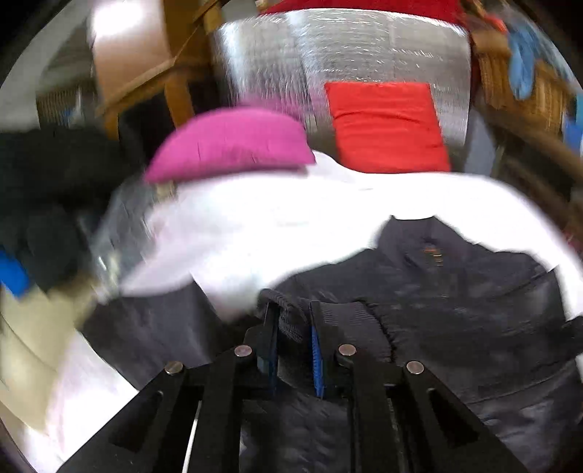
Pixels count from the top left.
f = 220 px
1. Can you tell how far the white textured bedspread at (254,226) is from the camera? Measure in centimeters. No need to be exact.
around 42 centimeters
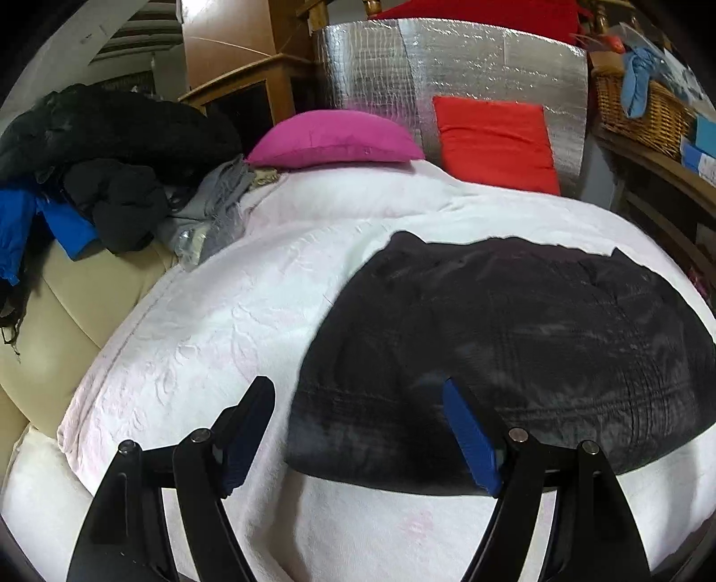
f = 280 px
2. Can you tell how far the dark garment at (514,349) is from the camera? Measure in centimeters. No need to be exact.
around 18 centimeters
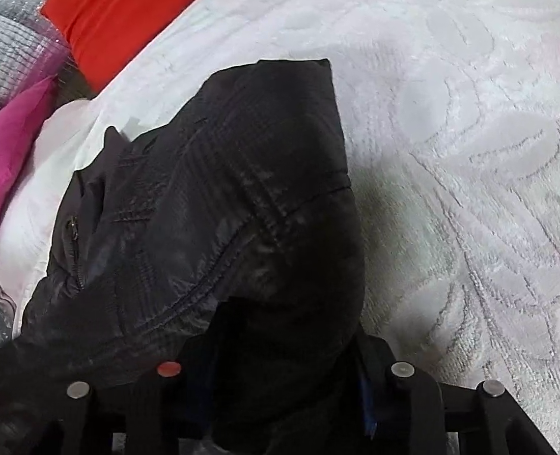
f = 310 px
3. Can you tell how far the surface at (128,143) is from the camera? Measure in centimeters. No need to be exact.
around 25 centimeters
